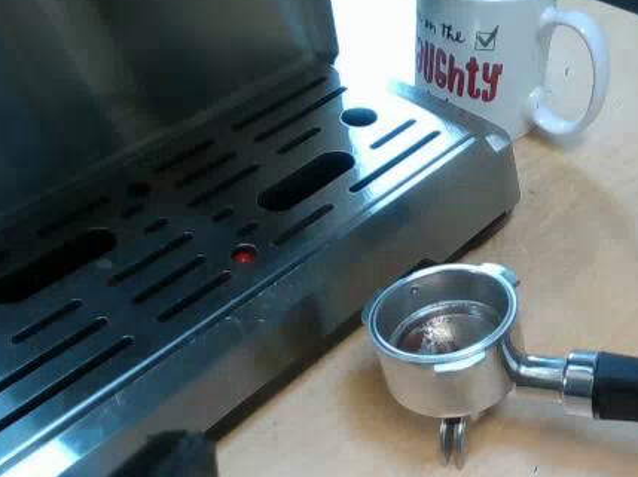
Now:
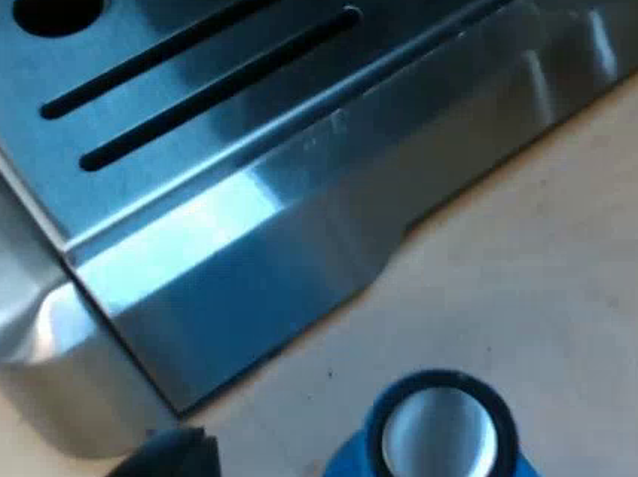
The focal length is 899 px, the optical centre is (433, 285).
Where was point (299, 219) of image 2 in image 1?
[98, 457]
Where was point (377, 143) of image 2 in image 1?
[144, 407]
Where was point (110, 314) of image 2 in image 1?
out of view
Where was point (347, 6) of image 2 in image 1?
[124, 336]
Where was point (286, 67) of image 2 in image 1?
[88, 374]
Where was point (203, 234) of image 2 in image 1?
[40, 472]
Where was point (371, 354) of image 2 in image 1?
out of view
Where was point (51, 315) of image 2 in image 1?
out of view
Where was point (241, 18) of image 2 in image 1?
[61, 352]
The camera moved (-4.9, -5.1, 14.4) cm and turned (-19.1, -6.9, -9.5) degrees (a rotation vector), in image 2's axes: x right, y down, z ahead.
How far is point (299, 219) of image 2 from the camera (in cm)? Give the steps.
Match in image 1: (98, 457)
Lens distortion: small
Corrected for the turn = (98, 457) rotated by (19.1, 6.9, 9.5) degrees = (218, 108)
Disparity in y = 108 - 219 = -111 px
Pixels from centre = 108 - 285 = -177 px
Depth = (focal length · move down - pixels from centre · move ahead) / disparity = (899 · (-5.1) - (-177) · 14.4) / (-111) = (-4584.9 - (-2548.8)) / (-111) = -2036.1 / (-111) = 18.3 cm
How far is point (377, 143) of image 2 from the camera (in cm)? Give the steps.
Match in image 1: (144, 407)
Lens distortion: small
Corrected for the turn = (144, 407) rotated by (19.1, 6.9, 9.5) degrees = (265, 66)
Disparity in x = 265 - 377 = -112 px
Pixels from centre = 265 - 433 = -168 px
Depth = (focal length · move right - pixels from centre · move ahead) / disparity = (899 · (-4.9) - (-168) · 14.4) / (-112) = (-4405.1 - (-2419.2)) / (-112) = -1985.9 / (-112) = 17.7 cm
